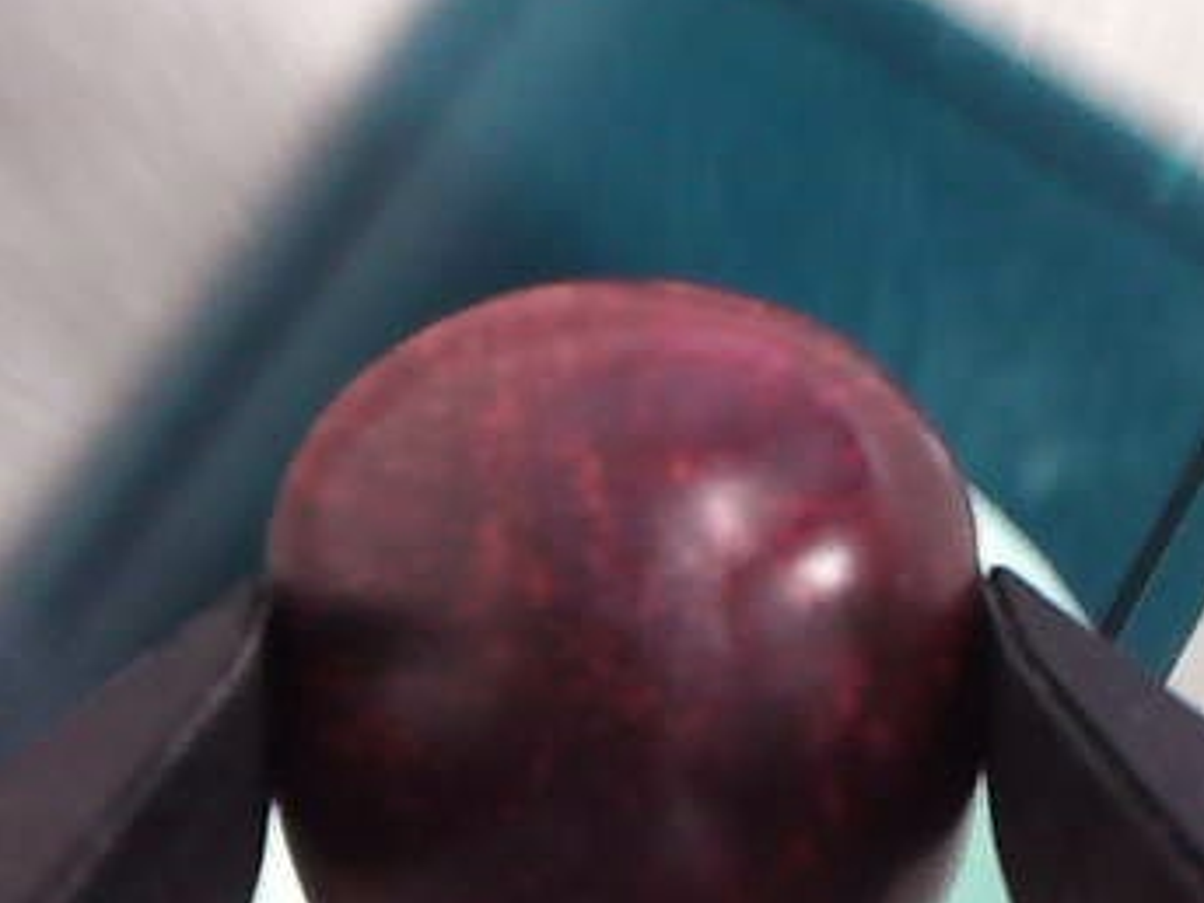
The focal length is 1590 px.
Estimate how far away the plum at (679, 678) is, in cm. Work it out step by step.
Actual span ≈ 4.8 cm
Endpoints: (270, 669), (970, 686)
Span in pixels = sqrt((970 - 270)^2 + (686 - 669)^2) = 700 px
Distance = focal length * actual span / span in pixels = 1590 * 4.8 / 700 = 10.9 cm
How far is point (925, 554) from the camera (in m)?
0.11
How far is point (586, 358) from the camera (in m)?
0.11
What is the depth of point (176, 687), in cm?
10.3
